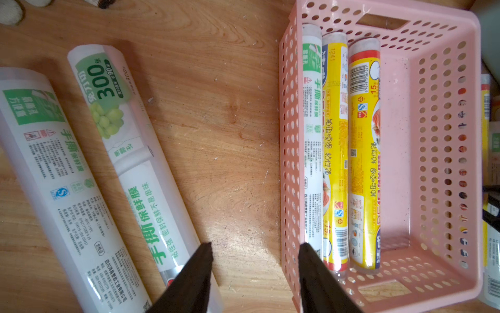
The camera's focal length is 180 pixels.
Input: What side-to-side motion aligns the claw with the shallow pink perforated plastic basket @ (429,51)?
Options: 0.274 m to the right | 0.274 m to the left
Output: 0.274 m to the right
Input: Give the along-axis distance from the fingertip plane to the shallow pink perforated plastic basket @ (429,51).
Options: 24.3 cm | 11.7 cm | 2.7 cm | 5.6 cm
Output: 24.3 cm
